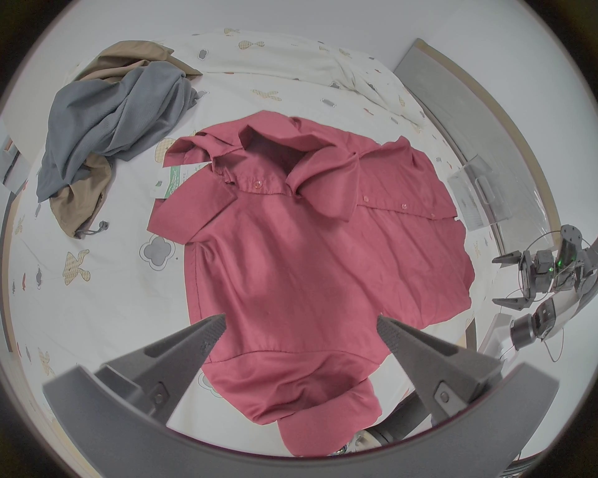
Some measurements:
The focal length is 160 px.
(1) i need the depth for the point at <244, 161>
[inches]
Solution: 8.8
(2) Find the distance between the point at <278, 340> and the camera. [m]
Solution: 0.162
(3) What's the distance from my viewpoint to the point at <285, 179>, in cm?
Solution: 23.4
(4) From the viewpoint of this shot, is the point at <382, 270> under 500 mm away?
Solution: Yep.
